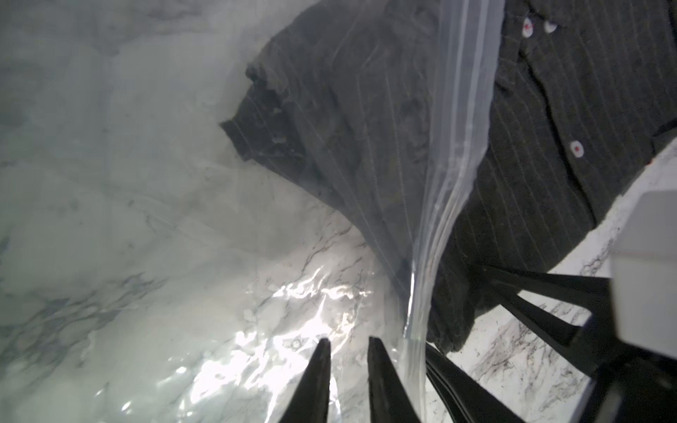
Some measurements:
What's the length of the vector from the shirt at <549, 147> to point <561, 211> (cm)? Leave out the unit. 4.4
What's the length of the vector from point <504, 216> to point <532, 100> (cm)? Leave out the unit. 7.8
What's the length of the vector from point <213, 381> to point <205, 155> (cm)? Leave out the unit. 11.1
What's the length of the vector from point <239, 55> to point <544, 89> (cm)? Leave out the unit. 19.4
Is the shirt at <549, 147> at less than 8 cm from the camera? no
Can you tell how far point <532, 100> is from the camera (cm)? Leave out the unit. 16.1
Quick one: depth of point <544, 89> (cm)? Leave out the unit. 16.1
